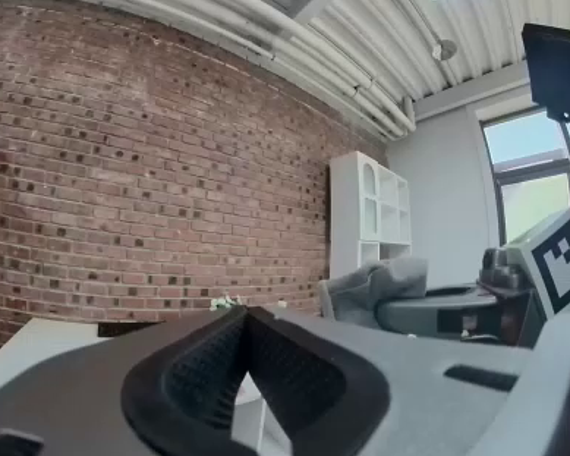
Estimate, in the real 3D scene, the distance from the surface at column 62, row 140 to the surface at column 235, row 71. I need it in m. 1.181
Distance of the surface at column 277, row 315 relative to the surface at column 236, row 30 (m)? 1.746
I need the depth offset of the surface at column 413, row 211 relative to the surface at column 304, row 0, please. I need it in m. 1.339
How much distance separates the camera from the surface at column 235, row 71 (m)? 1.282
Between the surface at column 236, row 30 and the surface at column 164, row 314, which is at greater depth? surface at column 236, row 30
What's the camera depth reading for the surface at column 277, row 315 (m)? 0.102
